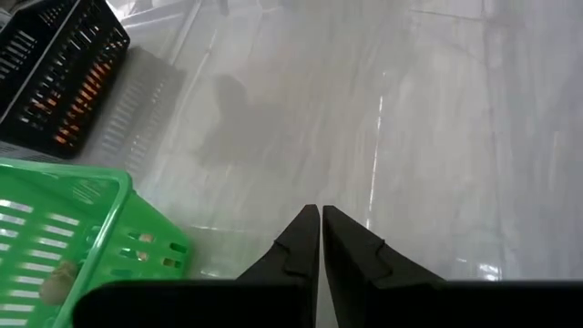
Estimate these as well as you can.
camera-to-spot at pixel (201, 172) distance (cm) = 17.0
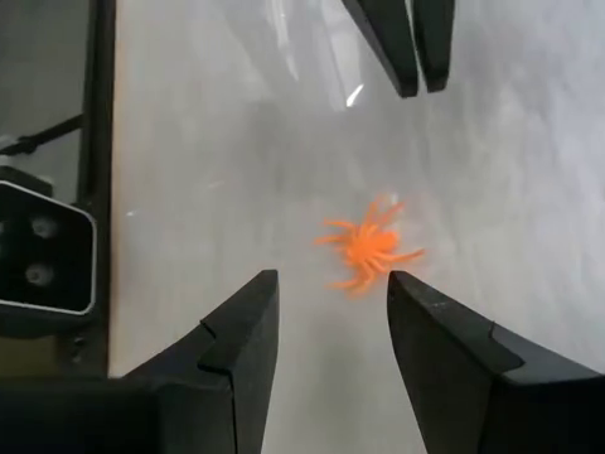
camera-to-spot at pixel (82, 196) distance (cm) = 18.6
